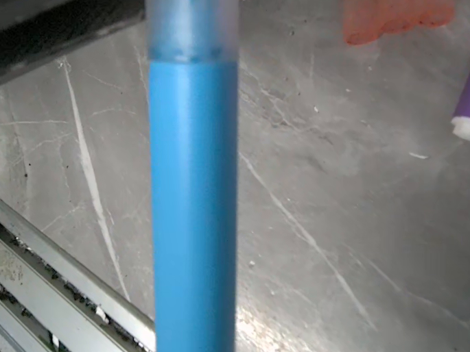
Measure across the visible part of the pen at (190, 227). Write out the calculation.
Real span ≈ 1.4 cm
Opposite edges: (152, 227), (236, 228)
Span in the image = √((236 − 152)² + (228 − 227)²) = 84 px
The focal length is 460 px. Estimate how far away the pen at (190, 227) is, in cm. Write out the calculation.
Depth = focal length × real span / span in the image = 460 × 1.4 / 84 = 7.7 cm
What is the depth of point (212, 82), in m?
0.07
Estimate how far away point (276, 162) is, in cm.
22.8
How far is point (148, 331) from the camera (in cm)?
24.5
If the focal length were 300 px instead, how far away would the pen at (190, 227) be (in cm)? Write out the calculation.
Depth = focal length × real span / span in the image = 300 × 1.4 / 84 = 5.0 cm
